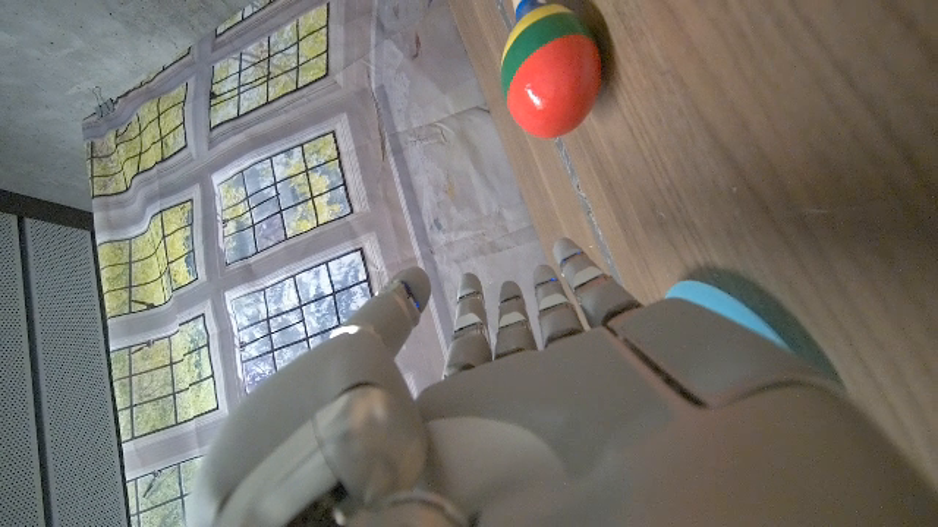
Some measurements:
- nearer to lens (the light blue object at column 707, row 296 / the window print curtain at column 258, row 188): the light blue object
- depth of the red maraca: 17.4 centimetres
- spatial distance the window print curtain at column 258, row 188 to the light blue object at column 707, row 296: 72.5 centimetres
